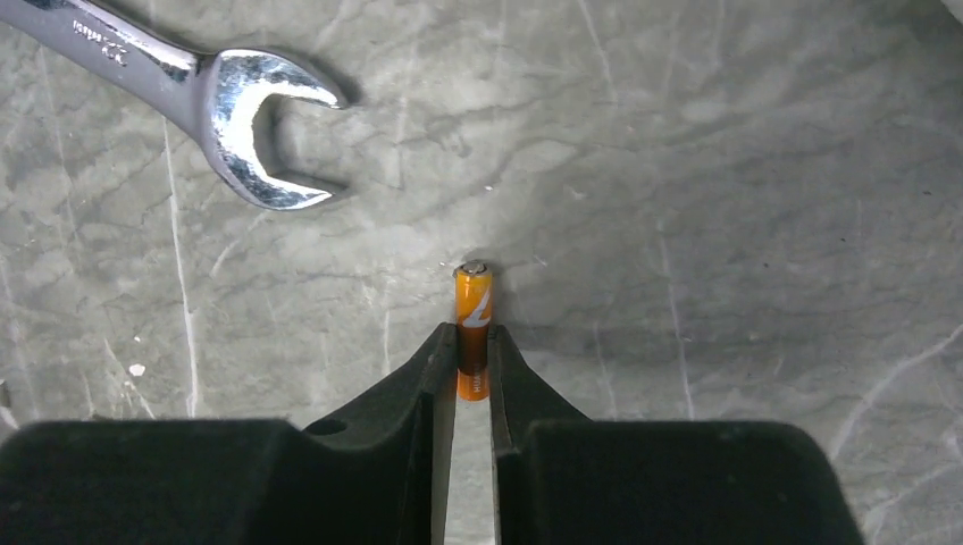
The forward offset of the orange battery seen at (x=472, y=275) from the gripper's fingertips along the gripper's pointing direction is 0.7 cm.
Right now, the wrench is 9.8 cm from the gripper tips.
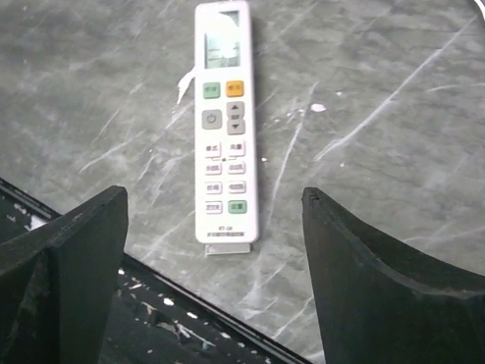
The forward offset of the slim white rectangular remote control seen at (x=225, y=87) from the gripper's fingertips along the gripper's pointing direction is 10.7 cm.
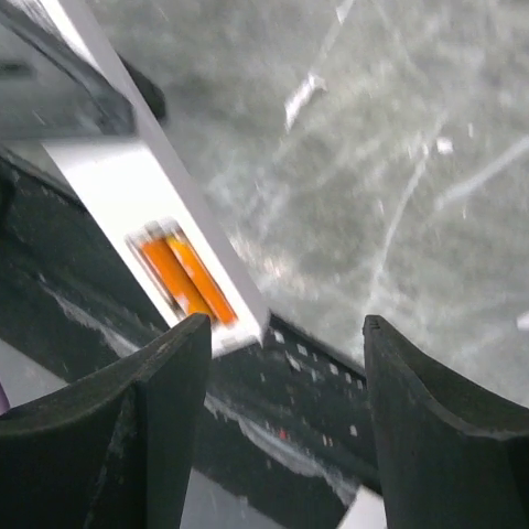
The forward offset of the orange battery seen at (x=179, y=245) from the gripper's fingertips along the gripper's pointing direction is 3.8 cm.
